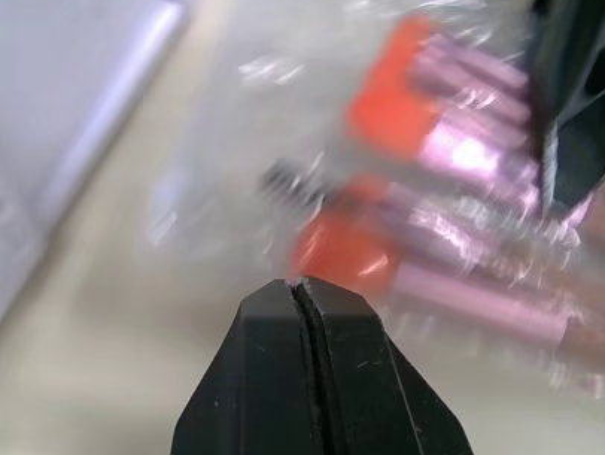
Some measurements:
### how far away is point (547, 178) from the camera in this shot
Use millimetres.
Roughly 136 millimetres.

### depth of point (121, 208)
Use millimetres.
The depth is 178 millimetres.

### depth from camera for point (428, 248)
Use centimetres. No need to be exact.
The depth is 13 centimetres.

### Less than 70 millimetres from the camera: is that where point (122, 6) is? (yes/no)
No

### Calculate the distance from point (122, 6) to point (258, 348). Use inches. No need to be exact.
Somewhere around 6 inches.

